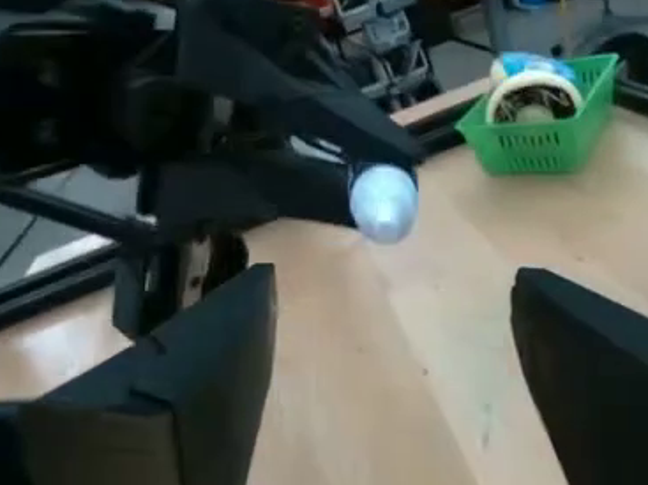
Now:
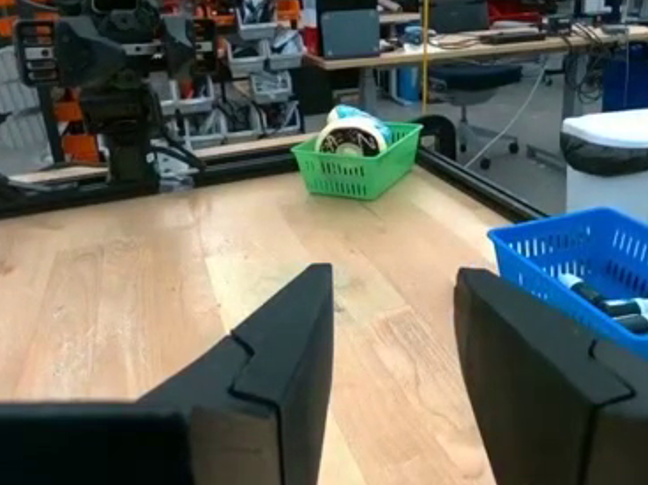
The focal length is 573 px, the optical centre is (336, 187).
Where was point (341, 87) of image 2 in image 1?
[460, 8]
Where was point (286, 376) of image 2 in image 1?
on the gripper
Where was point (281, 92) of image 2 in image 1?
[401, 35]
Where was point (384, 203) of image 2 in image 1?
[593, 173]
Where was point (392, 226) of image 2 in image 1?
[619, 208]
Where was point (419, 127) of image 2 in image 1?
[613, 59]
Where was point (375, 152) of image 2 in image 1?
[570, 111]
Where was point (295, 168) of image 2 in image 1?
[459, 143]
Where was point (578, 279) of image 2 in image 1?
out of view
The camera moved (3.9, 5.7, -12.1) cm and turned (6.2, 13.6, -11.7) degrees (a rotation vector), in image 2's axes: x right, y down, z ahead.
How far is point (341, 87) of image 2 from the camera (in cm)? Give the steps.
Same point in image 1: (460, 8)
Lens distortion: small
With the camera's turn undone = (460, 8) rotated by (-6.2, -13.6, 11.7) degrees = (347, 92)
Parallax in x = 347 - 341 = 6 px, too small to triangulate
Estimated depth ≈ 412.2 cm
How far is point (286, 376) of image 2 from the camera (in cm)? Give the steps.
Same point in image 1: it moves with the camera, so can't triangulate
Estimated depth ≈ 6.3 cm
